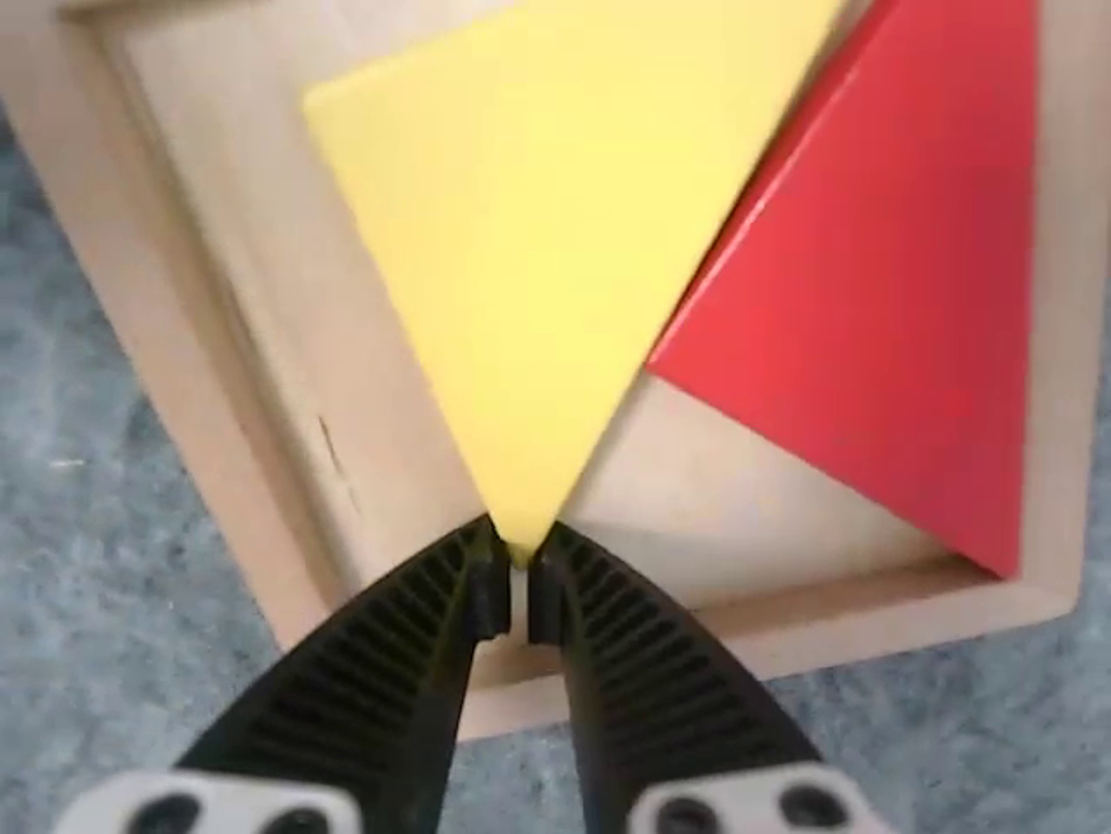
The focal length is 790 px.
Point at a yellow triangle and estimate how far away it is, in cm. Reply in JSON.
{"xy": [556, 228], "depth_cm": 10.3}
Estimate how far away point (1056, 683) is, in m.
0.143
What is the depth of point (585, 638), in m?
0.098
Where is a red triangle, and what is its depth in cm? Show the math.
Location: (886, 313)
Edge pixels: (700, 275), (1028, 287)
Apparent size = √((1028 − 700)² + (287 − 275)²) = 328 px
Actual size ≈ 4.6 cm
Depth = focal length × actual size ÷ apparent size = 790 × 4.6 ÷ 328 = 11.1 cm
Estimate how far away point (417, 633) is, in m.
0.098
